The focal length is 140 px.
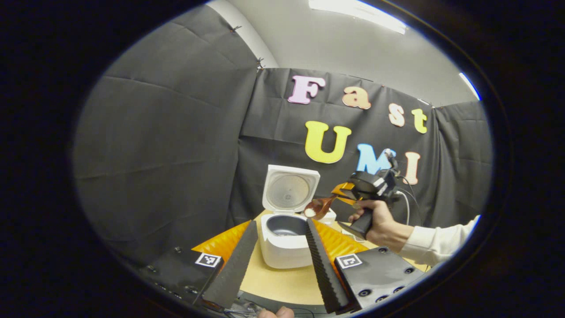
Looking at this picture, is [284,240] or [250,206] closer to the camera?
[284,240]

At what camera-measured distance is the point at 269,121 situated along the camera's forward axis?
109.1 cm

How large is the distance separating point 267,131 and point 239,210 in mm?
800

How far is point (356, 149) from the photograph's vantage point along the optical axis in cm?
98.7

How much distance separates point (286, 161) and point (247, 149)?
33.0 centimetres

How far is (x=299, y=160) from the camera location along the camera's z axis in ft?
3.460

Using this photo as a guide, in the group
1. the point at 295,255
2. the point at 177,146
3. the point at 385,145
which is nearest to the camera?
the point at 295,255

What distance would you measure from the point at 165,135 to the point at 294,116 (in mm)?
909

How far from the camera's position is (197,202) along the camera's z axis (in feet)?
2.408

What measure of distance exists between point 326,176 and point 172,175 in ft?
3.330

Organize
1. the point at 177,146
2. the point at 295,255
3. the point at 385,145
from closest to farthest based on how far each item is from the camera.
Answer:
1. the point at 295,255
2. the point at 177,146
3. the point at 385,145

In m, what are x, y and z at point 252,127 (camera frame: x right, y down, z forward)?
(-0.253, -0.321, 1.103)

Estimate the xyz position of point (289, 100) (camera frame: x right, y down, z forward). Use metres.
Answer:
(0.051, -0.582, 1.085)

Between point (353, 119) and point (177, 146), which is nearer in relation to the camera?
point (177, 146)

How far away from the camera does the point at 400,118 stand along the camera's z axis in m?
0.896

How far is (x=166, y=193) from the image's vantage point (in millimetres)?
523

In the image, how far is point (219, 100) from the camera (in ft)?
2.593

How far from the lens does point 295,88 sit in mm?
1080

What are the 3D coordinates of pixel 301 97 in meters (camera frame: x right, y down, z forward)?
(0.155, -0.613, 1.070)

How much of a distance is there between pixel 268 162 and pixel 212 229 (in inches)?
29.28

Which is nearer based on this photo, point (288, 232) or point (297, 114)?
point (288, 232)

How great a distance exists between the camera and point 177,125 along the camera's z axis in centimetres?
54.4

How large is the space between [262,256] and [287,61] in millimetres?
3461
